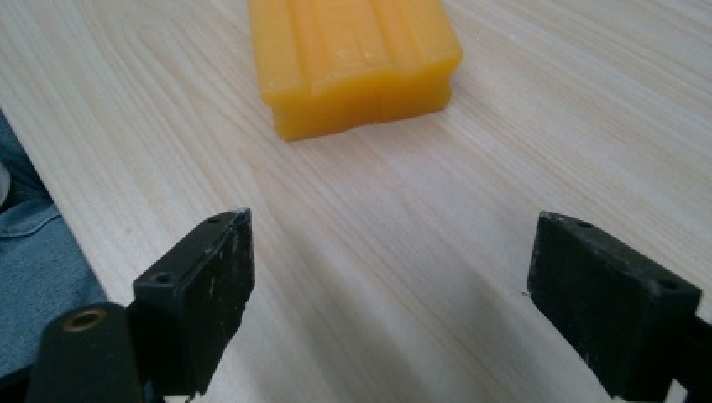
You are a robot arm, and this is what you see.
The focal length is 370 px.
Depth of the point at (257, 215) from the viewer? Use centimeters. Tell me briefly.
The distance between the lens and the point at (257, 215) is 13.8 cm.
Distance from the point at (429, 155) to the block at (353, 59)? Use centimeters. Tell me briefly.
The real-world distance between the block at (353, 59) and the point at (429, 155) is approximately 4.6 cm.
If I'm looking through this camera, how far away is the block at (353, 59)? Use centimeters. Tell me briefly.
Measured from the camera, the block at (353, 59) is 12.9 cm away.
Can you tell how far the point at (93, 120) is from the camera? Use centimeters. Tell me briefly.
In this image, the depth of the point at (93, 120) is roughly 16.1 cm.
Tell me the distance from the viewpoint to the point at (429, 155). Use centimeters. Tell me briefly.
The range from the camera to the point at (429, 155) is 14.3 cm.
